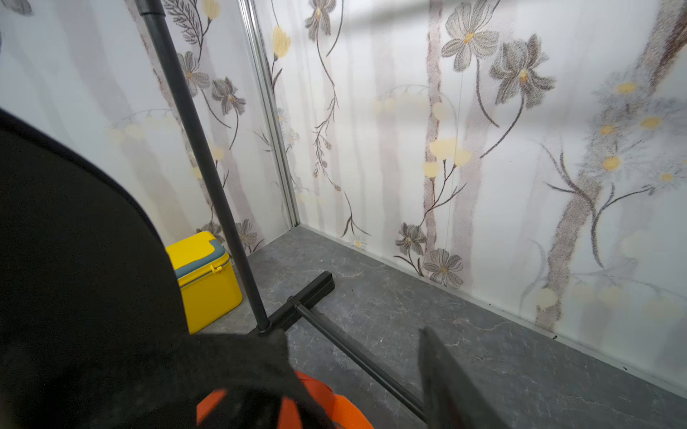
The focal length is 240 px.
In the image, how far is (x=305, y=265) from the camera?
29.53 inches

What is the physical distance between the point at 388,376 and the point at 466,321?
213 mm

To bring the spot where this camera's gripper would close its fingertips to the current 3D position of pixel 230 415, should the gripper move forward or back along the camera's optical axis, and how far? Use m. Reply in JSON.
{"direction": "back", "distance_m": 0.036}

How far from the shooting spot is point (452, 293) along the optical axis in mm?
596

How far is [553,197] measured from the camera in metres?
0.432

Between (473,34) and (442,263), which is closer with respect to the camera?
(473,34)

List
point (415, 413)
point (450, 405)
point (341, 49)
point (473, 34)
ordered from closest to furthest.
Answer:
point (450, 405) < point (415, 413) < point (473, 34) < point (341, 49)

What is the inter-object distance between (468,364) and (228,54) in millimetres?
934

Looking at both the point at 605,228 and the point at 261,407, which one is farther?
the point at 605,228

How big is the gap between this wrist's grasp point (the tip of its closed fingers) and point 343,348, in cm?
44.1

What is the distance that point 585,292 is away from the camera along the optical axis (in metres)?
0.452

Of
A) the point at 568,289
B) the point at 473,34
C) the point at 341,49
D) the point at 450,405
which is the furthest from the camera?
the point at 341,49

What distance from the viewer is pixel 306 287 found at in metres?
0.601

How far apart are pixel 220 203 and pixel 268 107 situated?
536mm

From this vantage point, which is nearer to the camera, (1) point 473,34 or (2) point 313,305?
(1) point 473,34

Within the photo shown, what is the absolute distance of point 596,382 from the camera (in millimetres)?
405

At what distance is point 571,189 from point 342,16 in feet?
1.871

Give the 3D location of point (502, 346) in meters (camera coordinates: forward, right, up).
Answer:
(0.471, 0.301, -0.252)

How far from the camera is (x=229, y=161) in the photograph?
778 mm

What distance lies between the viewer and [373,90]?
1.904 feet

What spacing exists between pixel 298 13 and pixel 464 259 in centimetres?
72.0

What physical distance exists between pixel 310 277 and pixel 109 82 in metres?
0.642

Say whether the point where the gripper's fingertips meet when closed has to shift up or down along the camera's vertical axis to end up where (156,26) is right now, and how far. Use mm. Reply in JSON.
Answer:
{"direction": "up", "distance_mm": 256}

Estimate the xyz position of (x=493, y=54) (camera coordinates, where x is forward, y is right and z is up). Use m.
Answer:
(0.412, 0.249, 0.245)

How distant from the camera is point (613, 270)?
1.360 ft

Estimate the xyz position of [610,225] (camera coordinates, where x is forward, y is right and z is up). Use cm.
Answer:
(39.6, 43.1, -2.6)

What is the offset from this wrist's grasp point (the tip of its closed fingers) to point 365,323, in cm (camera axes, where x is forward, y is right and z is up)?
(45.3, 3.8, -19.4)
